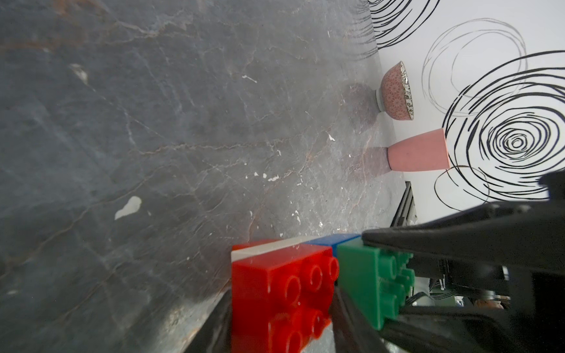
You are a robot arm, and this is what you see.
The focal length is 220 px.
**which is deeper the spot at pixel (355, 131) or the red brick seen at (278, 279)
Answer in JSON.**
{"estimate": "spot at pixel (355, 131)"}

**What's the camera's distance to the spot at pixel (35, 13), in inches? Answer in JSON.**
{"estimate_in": 3.1}

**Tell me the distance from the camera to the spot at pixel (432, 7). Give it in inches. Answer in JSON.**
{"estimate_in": 20.8}

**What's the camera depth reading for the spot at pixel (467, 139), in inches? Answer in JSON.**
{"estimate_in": 21.8}

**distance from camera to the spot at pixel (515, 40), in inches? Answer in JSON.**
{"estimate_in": 18.4}

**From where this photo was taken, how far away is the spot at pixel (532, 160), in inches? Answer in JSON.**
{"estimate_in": 19.5}

